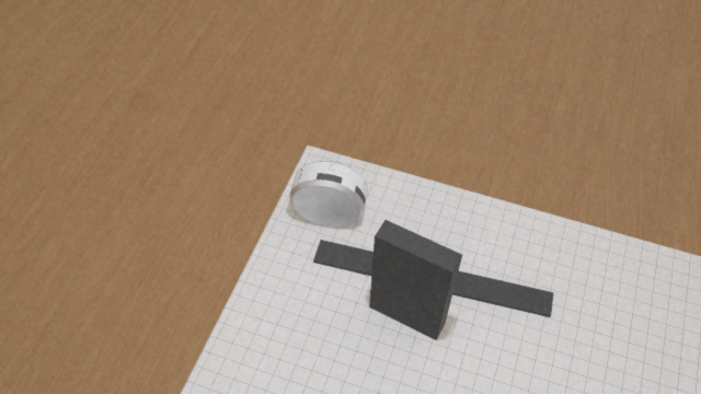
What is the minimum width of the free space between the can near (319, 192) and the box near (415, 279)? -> 8.0 cm.
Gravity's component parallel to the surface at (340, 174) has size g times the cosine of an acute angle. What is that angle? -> 72°.
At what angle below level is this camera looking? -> 54°.
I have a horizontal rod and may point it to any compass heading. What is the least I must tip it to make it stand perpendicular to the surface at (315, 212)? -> 0°.
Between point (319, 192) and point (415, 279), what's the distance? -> 16.2 cm.
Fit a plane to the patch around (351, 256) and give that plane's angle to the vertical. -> 90°.
